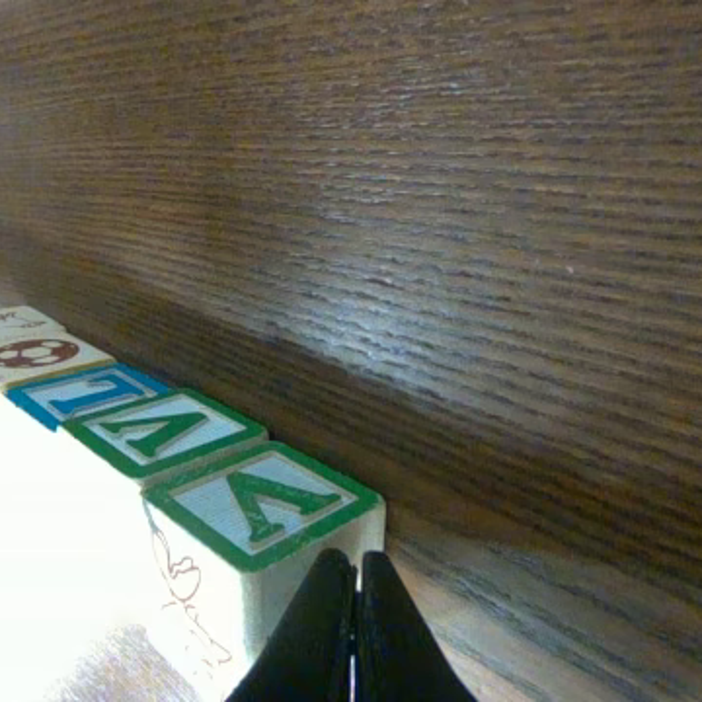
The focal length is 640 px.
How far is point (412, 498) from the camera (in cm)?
10.1
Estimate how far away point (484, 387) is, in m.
0.09
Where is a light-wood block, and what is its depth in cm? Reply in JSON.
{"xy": [248, 515], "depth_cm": 9.7}
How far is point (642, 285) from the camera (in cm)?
7.0
